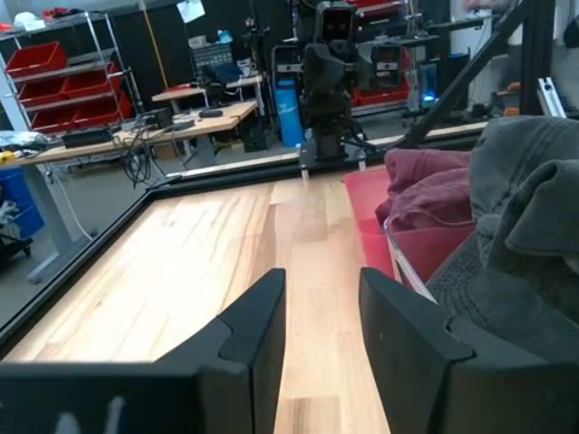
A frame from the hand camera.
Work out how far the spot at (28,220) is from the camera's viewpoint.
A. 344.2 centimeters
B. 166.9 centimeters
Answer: A
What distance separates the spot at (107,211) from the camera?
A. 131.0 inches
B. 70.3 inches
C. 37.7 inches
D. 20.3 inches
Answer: A
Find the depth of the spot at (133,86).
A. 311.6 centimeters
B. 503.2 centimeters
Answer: B
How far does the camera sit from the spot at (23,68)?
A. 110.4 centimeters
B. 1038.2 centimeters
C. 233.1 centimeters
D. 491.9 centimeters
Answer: D
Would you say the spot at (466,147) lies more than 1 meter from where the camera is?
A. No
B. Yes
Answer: A
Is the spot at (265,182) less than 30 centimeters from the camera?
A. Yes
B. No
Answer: B
